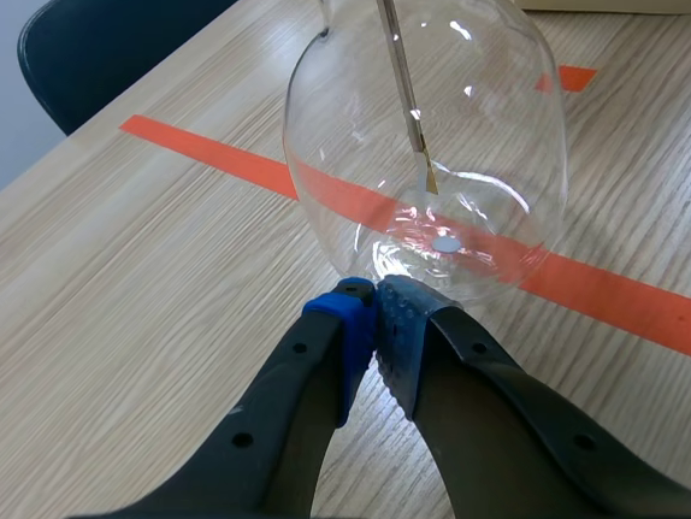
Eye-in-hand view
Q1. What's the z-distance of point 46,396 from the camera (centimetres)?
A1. 22.5 centimetres

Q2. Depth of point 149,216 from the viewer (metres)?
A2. 0.295 metres

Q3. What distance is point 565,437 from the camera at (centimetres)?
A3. 6.6 centimetres

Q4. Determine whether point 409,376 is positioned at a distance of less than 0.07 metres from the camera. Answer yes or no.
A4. No

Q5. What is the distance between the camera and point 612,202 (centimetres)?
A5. 18.6 centimetres

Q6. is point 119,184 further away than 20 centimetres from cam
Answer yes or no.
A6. Yes

